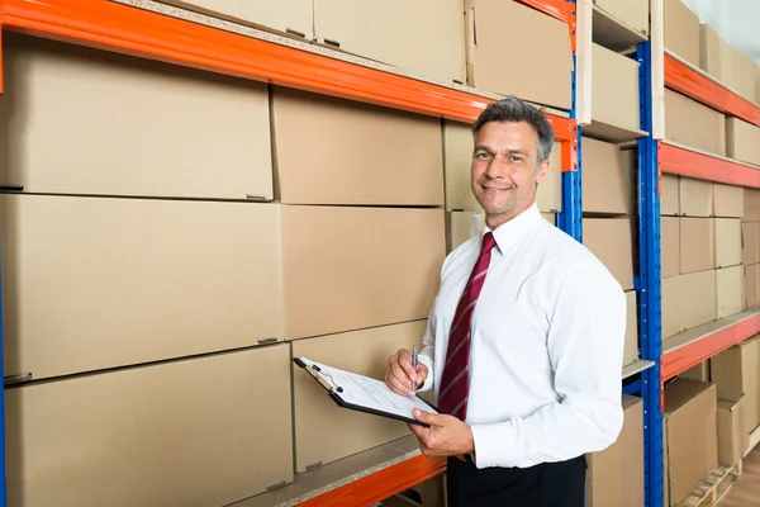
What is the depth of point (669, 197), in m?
2.350
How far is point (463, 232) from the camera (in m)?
1.407
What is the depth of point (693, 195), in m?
2.544
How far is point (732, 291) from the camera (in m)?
2.820
